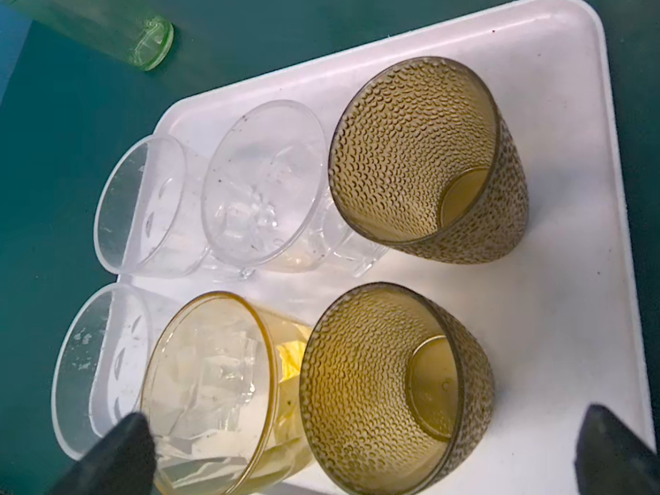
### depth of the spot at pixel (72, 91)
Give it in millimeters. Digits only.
590

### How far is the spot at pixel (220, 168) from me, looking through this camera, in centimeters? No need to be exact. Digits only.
28

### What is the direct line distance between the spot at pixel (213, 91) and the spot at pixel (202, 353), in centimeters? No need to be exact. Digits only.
25

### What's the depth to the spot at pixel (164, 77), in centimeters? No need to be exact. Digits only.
49

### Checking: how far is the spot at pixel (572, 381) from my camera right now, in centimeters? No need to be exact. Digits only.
23

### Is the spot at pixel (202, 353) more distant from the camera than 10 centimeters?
Yes.

